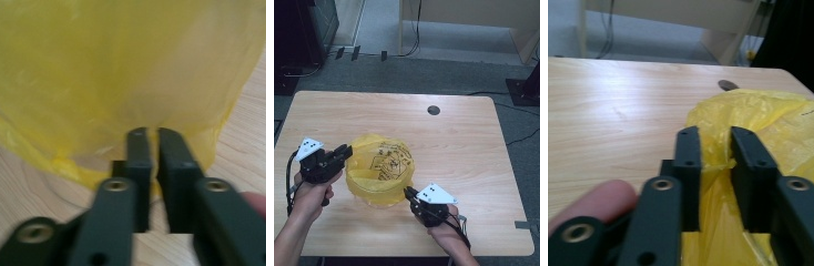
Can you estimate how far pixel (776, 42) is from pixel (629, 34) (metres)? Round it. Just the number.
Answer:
1.2
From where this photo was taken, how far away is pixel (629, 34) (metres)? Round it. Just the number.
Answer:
2.0
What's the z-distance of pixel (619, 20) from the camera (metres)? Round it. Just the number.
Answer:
2.1
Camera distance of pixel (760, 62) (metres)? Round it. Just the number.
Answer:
1.6
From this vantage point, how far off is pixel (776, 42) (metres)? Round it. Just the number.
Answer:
1.5
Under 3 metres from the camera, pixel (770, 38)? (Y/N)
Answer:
Y
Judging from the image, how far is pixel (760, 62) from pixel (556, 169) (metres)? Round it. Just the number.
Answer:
1.6
